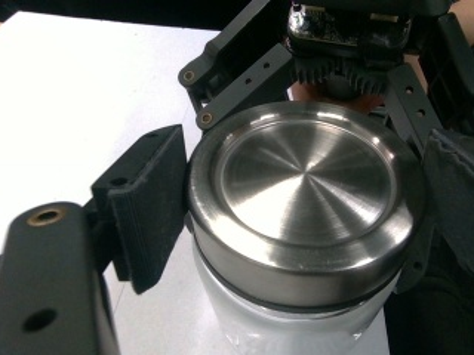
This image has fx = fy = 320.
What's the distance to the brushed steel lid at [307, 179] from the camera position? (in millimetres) About 91 mm.
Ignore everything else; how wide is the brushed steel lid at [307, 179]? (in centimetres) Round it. Around 6 cm across.
